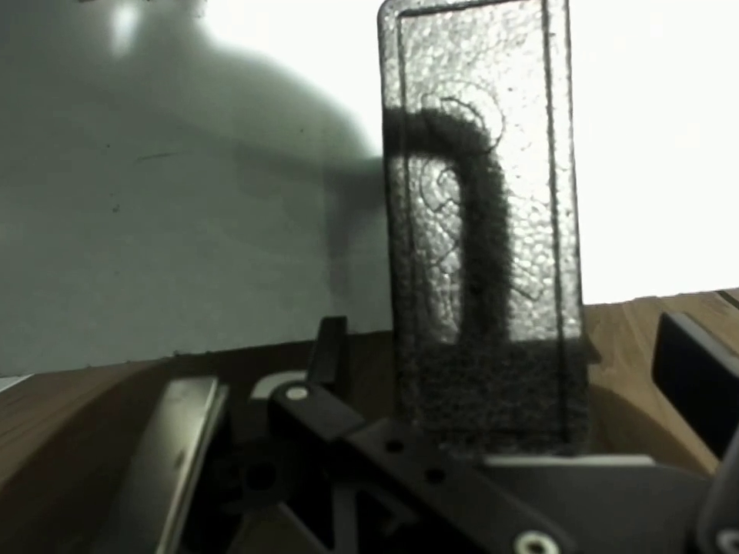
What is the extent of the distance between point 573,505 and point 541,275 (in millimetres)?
66

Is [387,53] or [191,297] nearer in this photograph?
[387,53]

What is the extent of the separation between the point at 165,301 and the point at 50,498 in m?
0.358

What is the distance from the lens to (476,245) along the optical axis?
143 millimetres

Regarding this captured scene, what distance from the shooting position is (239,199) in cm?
19.4

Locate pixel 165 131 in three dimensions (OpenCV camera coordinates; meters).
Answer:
(-0.071, -0.051, 0.203)

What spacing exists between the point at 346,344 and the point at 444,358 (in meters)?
0.026

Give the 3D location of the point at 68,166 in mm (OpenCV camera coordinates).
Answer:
(-111, -41, 217)

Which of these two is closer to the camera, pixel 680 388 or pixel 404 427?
pixel 404 427

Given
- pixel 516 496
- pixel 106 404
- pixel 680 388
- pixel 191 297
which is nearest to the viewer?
pixel 516 496

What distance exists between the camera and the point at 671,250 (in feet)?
0.493

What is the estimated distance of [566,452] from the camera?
0.133 meters

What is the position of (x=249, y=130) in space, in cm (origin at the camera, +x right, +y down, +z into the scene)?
(-4.0, -4.9, 19.3)

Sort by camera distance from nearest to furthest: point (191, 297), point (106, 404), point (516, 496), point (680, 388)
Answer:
point (516, 496) < point (680, 388) < point (191, 297) < point (106, 404)

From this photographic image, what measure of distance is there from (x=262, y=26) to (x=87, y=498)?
0.405 meters

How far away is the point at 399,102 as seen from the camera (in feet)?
0.483

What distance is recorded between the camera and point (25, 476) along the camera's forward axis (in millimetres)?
506

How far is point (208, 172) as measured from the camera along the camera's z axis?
197mm

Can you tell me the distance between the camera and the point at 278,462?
11.6 centimetres

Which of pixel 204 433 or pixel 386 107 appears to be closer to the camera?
pixel 204 433

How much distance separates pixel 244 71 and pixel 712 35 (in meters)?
0.142

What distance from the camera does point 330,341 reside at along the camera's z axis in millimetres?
137

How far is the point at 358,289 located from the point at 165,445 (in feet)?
0.294
